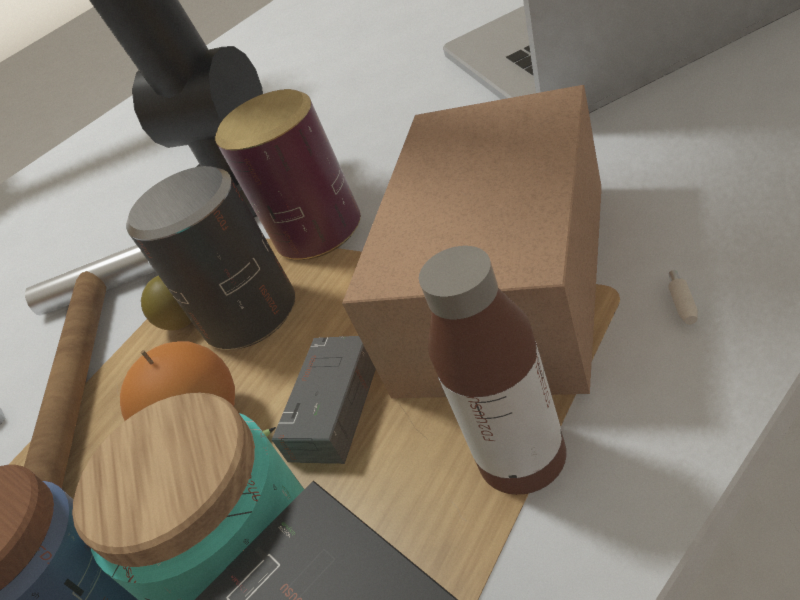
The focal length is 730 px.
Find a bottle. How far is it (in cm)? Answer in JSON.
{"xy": [491, 372], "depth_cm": 30.2}
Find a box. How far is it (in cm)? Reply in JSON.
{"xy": [500, 206], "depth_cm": 39.9}
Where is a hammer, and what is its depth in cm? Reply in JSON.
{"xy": [73, 351], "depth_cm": 53.8}
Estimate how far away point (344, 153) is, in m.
0.674
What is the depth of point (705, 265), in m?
0.433
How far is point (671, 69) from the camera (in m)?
0.592
